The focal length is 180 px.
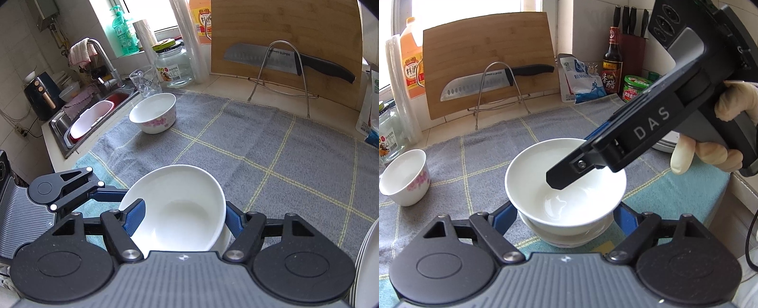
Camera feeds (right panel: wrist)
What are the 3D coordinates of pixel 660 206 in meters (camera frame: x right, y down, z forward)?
(0.131, 0.073, 0.228)

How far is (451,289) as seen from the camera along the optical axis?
32 mm

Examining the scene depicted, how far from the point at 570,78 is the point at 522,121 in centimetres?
20.4

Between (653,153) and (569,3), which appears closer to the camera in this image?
(653,153)

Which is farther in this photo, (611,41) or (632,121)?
(611,41)

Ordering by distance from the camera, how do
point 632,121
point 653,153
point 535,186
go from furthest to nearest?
point 653,153
point 535,186
point 632,121

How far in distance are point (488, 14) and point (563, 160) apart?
1.553ft

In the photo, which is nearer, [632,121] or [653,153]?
[632,121]

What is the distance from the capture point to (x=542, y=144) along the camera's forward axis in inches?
7.54

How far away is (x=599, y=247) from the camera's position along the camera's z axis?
0.187 m

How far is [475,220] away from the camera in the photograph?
3.45 inches

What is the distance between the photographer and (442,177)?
259 mm

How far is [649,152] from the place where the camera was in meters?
0.332

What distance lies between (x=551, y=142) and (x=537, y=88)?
303 mm

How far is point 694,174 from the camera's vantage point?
0.276 metres

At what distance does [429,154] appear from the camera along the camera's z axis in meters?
0.308

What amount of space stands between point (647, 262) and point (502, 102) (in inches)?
20.73

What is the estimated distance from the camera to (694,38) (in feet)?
0.265

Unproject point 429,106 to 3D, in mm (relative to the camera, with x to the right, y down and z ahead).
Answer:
(-324, -115, 320)

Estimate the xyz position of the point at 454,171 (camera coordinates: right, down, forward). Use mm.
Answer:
(-201, 30, 274)

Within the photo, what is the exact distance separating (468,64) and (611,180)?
40.9cm

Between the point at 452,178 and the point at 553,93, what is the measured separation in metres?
0.428

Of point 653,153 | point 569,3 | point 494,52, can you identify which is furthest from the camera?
point 569,3
